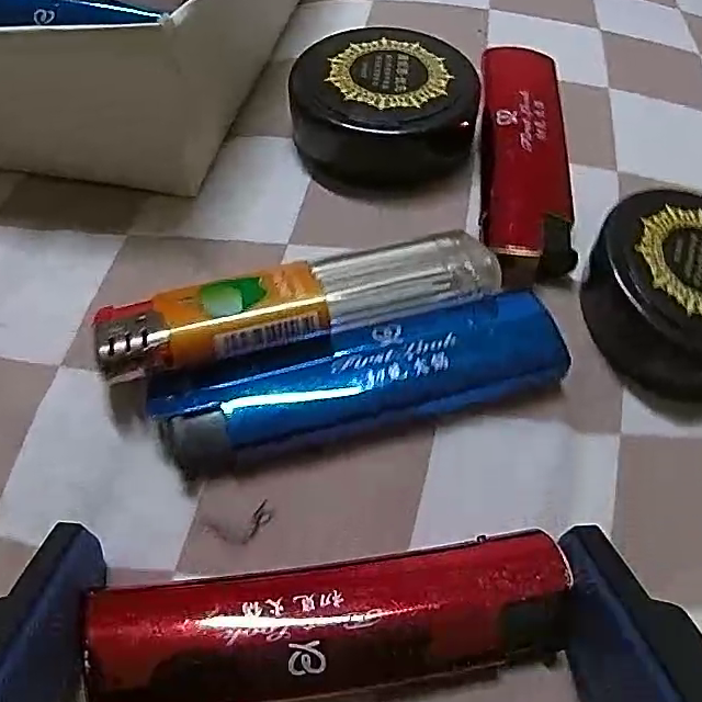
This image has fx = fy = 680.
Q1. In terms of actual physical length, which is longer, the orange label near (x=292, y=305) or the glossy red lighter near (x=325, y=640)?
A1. The glossy red lighter

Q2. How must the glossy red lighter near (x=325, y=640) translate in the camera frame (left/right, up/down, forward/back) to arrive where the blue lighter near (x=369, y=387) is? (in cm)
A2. Right: 0.8cm, up: 3.7cm, forward: 2.7cm

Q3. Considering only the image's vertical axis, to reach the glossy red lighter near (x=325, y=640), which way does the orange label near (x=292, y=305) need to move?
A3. Down

